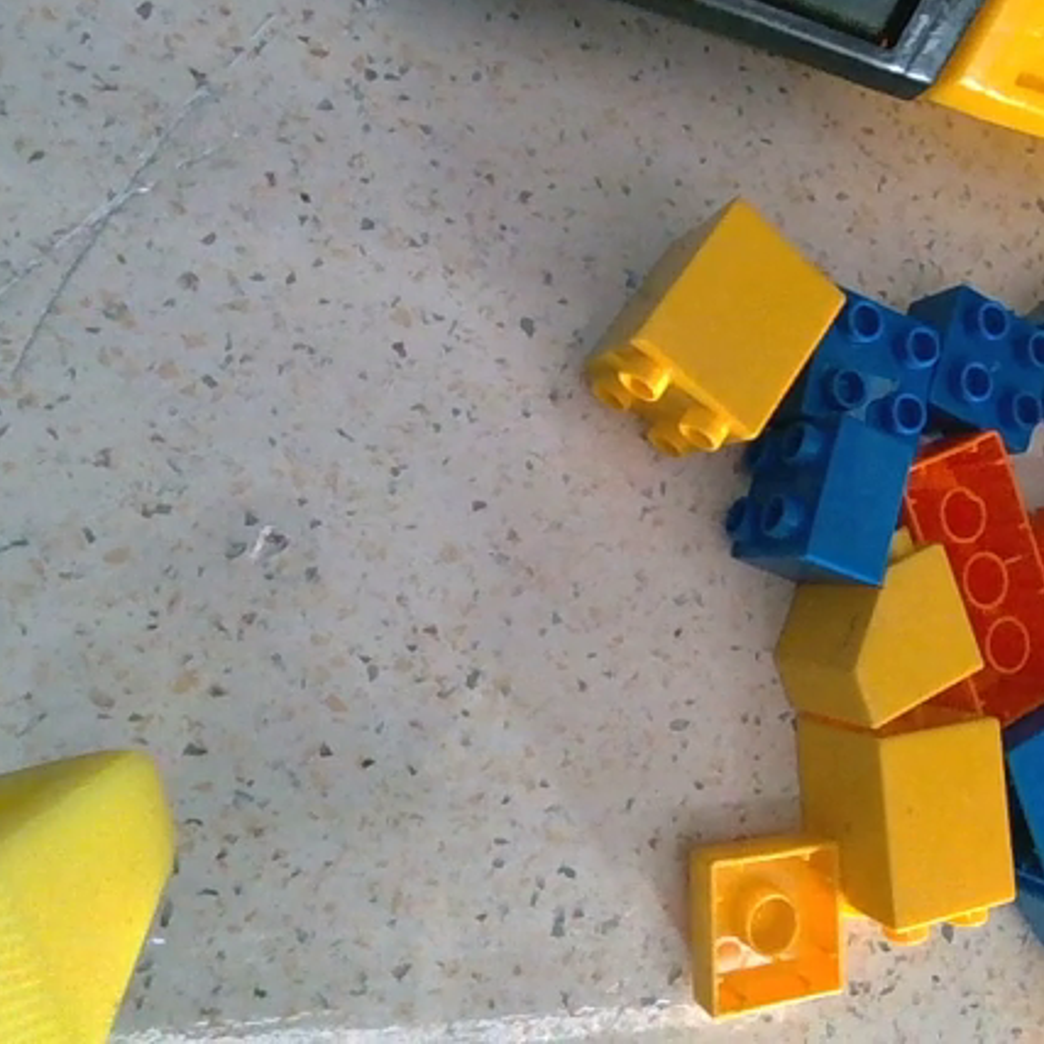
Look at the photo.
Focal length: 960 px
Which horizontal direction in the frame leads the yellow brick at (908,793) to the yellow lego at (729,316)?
left
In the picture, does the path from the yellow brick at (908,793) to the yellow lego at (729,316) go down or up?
up
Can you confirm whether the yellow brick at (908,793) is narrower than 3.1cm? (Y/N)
N
